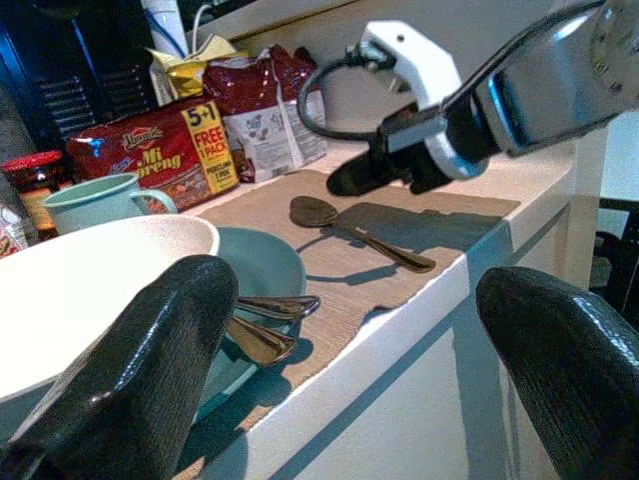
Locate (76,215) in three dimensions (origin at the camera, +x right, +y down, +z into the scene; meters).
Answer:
(-0.200, -0.021, 0.329)

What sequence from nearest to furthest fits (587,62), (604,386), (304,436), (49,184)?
1. (604,386)
2. (587,62)
3. (304,436)
4. (49,184)

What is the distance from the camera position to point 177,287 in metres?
0.08

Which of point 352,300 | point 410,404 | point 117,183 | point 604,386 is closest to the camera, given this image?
point 604,386

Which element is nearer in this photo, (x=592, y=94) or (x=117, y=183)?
(x=592, y=94)

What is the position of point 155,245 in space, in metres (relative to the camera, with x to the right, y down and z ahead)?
(-0.103, 0.003, 0.250)

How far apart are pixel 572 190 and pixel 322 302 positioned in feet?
0.99

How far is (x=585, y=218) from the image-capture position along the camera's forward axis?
1.497ft

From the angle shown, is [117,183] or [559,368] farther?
[117,183]

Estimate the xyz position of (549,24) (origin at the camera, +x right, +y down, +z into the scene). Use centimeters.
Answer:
(10.2, -9.8, 18.1)

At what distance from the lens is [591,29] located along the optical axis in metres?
0.17

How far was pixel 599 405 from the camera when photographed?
62 mm

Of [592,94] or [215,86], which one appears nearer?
[592,94]

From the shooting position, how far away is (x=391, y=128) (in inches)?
9.06

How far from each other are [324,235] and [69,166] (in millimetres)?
327

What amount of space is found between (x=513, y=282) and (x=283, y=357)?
10.3 centimetres

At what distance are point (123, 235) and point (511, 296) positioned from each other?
239 millimetres

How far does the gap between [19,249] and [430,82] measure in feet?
1.37

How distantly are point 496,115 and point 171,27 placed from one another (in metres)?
0.63

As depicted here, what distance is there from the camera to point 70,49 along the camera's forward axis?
56.4cm

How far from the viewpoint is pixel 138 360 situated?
0.06 meters

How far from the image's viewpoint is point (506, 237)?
12.72 inches

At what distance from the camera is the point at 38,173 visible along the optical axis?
0.45 m
